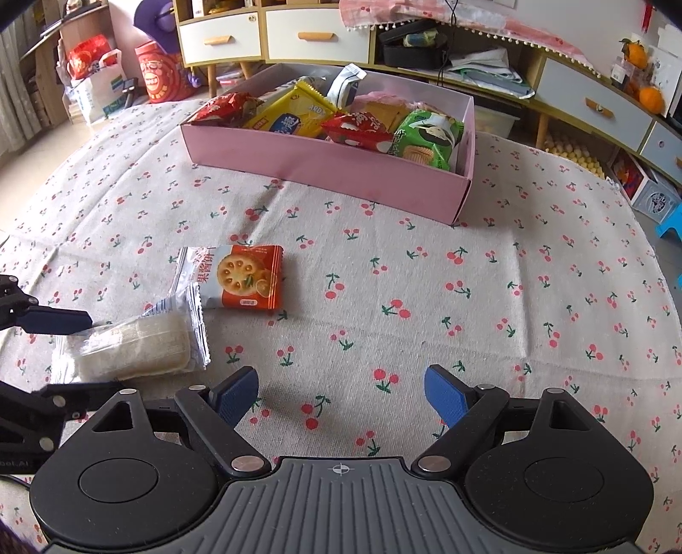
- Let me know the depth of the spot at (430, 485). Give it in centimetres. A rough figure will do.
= 5
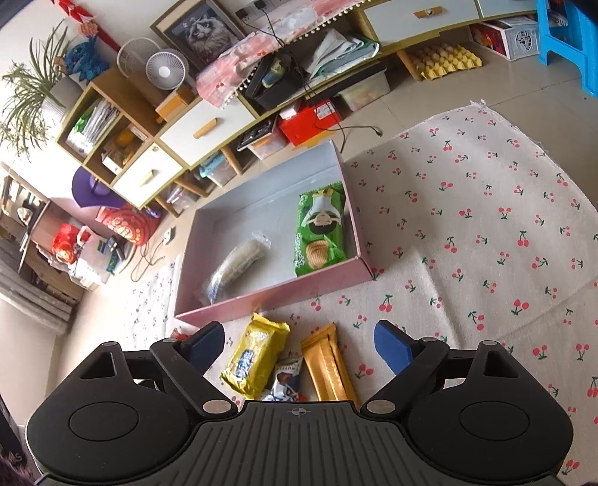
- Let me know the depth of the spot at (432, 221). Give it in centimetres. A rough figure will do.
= 26
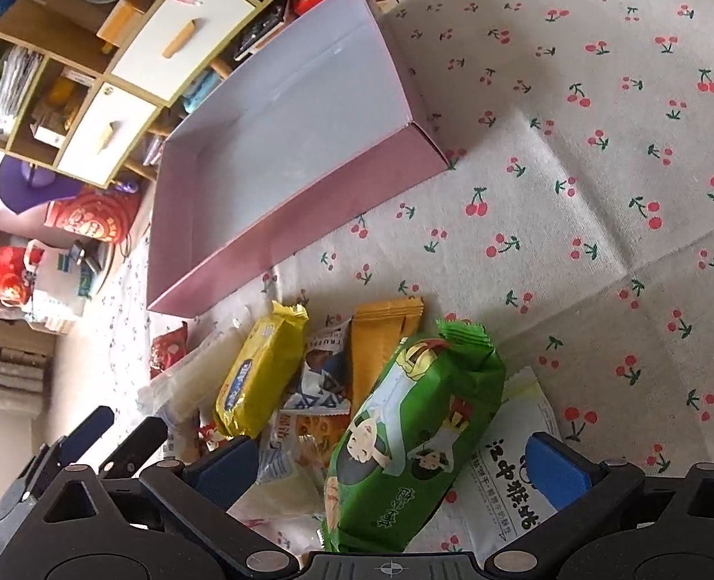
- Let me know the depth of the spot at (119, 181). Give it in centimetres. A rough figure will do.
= 126
